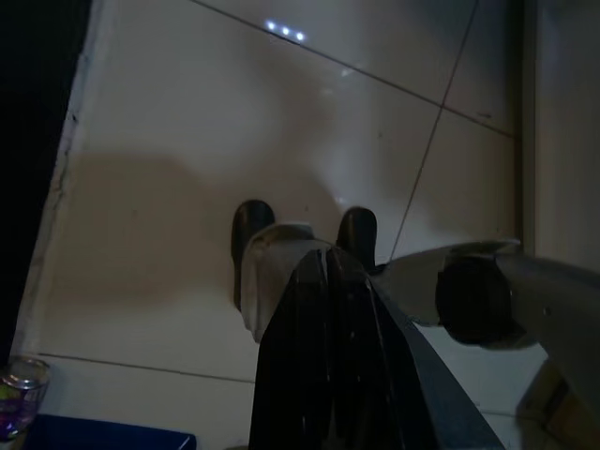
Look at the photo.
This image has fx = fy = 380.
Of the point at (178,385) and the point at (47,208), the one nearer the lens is the point at (47,208).
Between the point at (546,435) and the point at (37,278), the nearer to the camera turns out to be the point at (37,278).
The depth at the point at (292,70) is 58.2 cm.
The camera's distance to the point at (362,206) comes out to 65.0 cm.
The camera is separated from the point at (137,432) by 60.1 cm.
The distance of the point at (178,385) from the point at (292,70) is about 52.7 cm.
